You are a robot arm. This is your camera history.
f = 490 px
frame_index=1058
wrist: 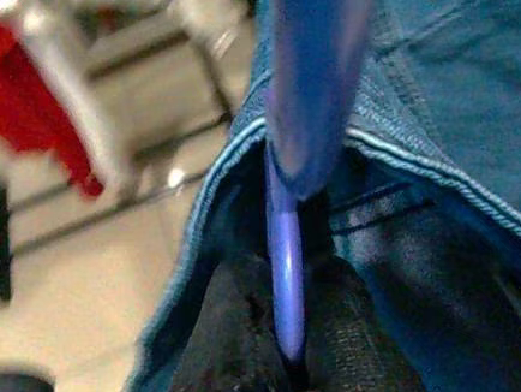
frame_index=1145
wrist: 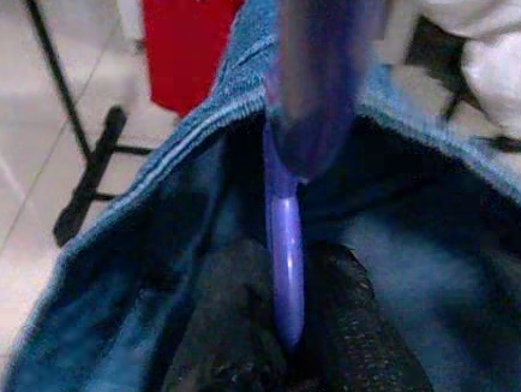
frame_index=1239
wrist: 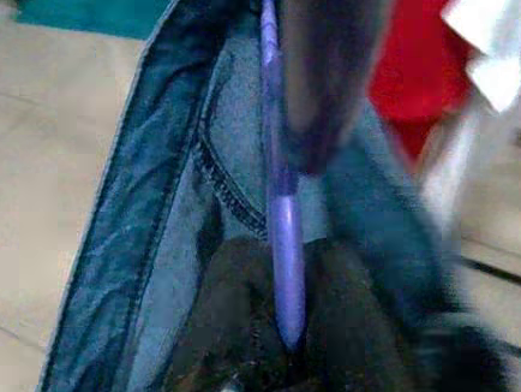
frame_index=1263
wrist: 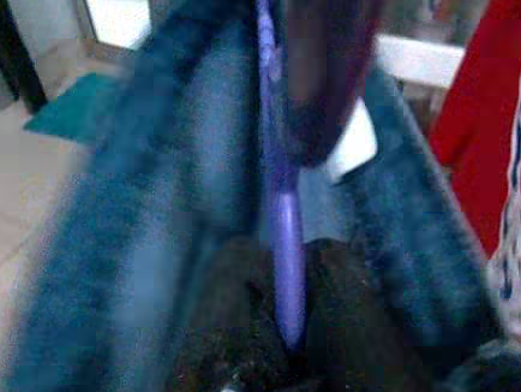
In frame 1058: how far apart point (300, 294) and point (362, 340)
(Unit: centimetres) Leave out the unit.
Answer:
1.2
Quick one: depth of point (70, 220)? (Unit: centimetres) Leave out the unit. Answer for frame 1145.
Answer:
91.5
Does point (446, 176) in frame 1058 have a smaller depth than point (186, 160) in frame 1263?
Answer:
Yes.
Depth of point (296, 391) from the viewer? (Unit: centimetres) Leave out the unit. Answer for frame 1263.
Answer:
6.3
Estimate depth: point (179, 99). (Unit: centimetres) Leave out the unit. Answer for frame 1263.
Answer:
21.2
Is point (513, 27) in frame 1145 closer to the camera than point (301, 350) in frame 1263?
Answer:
No.
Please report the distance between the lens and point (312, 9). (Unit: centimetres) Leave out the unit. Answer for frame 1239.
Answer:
6.2
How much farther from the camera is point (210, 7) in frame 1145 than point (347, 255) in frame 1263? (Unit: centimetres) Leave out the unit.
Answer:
60.6
